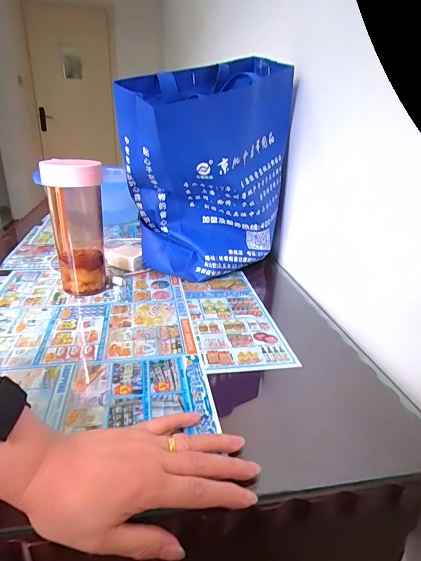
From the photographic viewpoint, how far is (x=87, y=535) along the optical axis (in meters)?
0.223

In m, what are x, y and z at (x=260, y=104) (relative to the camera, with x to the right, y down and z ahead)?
(0.078, -0.276, 0.563)

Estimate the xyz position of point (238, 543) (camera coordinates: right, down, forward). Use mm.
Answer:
(23, 212, 290)

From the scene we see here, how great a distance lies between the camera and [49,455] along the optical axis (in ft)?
0.787

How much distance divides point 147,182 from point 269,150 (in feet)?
0.713

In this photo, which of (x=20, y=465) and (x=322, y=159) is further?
(x=322, y=159)

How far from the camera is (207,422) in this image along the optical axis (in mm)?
332

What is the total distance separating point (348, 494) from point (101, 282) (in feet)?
1.435

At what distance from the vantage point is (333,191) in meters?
0.737

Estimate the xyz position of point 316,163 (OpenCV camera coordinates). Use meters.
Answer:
(0.206, -0.228, 0.698)

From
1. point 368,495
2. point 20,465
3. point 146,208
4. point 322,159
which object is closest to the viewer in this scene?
point 20,465

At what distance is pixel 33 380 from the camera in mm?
374

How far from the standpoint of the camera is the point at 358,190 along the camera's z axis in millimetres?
738

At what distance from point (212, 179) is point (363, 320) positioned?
49.1cm

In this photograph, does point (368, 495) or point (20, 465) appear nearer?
point (20, 465)

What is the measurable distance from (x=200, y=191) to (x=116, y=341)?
284mm

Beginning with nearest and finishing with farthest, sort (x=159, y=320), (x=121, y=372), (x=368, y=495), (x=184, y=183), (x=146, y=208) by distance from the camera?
1. (x=368, y=495)
2. (x=121, y=372)
3. (x=159, y=320)
4. (x=184, y=183)
5. (x=146, y=208)

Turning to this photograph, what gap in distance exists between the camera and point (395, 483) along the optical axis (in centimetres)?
28.8

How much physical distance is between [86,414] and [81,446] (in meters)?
0.083

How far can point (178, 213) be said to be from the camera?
639 millimetres

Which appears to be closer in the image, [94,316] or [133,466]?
[133,466]

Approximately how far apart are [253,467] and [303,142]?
1.896ft

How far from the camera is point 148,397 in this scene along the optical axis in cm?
35.8
